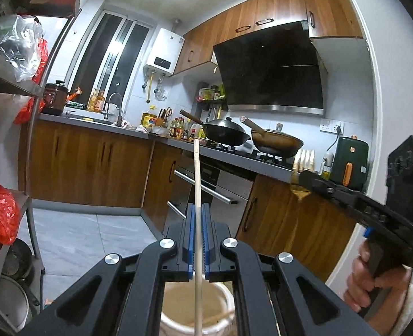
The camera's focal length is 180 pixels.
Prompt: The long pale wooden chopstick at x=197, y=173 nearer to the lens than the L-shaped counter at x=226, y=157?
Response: Yes

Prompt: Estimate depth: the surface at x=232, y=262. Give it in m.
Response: 0.072 metres

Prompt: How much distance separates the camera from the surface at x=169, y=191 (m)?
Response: 1.185 metres

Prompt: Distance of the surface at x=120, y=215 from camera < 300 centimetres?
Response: Yes

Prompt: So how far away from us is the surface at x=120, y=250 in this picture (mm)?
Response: 1001 millimetres

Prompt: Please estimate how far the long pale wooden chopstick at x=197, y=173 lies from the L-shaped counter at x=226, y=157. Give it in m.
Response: 0.630 metres

